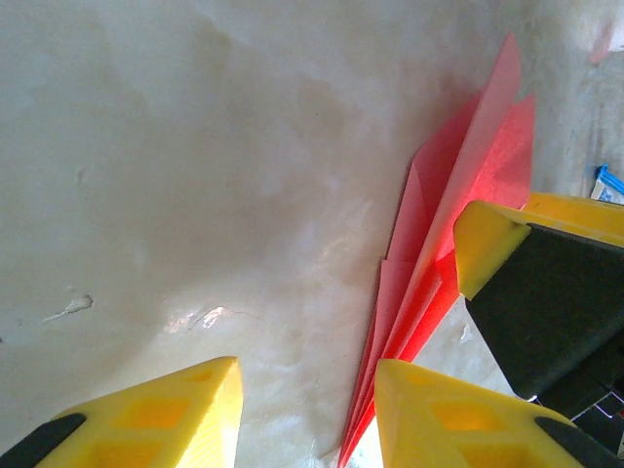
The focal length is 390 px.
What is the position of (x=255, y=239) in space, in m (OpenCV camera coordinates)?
(-0.015, 0.001, 0.119)

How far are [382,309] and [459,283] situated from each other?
40mm

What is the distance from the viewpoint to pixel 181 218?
10.2 cm

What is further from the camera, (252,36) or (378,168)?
(378,168)

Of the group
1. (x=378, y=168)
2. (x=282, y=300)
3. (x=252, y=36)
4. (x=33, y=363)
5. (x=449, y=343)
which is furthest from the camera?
(x=449, y=343)

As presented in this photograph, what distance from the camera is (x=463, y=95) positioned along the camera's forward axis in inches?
7.21

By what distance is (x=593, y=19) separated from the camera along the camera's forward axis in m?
0.28

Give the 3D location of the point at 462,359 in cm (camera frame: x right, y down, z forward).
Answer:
(9.9, 7.7, 24.1)

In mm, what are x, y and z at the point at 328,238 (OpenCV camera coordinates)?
(8, 0, 140)

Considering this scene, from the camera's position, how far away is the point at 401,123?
0.511 feet

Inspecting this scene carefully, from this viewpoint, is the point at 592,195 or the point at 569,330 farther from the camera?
the point at 592,195

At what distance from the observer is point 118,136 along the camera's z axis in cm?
8.8

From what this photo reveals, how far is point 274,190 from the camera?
0.395ft

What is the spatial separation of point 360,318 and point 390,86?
94 millimetres

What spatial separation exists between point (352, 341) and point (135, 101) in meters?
0.12

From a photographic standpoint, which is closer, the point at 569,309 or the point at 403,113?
the point at 569,309

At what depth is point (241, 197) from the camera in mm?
113

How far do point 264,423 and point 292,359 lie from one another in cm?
2.5

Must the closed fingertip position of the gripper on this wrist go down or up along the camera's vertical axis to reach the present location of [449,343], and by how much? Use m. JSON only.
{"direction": "down", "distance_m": 0.029}

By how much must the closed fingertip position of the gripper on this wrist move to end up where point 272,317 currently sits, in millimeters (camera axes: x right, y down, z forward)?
(-12, -7, 36)

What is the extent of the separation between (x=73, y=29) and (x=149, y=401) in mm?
77

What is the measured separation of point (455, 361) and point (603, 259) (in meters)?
0.15

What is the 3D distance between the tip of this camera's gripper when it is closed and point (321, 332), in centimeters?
5.4

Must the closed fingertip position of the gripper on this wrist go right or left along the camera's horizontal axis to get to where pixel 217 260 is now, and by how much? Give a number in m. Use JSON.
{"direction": "left", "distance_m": 0.026}

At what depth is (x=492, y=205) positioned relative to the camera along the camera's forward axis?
0.14 metres

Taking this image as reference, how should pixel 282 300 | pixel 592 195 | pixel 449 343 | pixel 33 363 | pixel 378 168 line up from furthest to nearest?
1. pixel 592 195
2. pixel 449 343
3. pixel 378 168
4. pixel 282 300
5. pixel 33 363

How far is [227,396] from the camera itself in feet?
0.26
